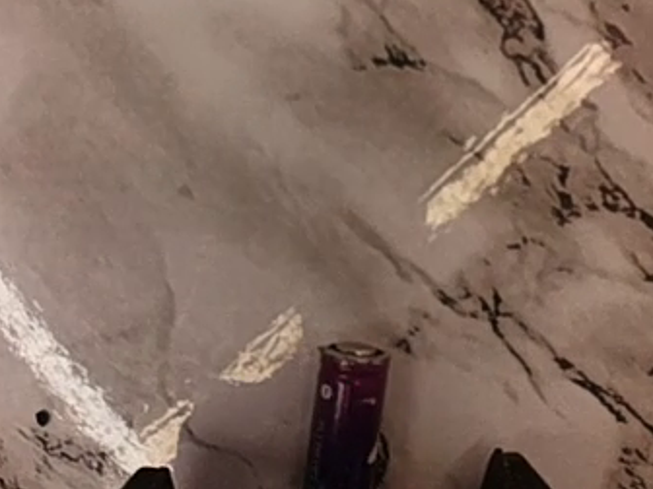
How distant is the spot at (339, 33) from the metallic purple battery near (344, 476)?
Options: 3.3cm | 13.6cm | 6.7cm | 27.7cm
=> 6.7cm
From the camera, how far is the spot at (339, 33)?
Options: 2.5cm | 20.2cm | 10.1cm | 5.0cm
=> 10.1cm
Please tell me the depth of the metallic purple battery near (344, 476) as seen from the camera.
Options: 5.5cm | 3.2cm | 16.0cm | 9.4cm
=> 9.4cm
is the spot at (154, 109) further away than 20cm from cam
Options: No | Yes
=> No
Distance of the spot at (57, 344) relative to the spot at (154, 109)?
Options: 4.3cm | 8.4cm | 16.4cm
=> 4.3cm
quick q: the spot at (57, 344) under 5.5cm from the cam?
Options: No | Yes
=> No
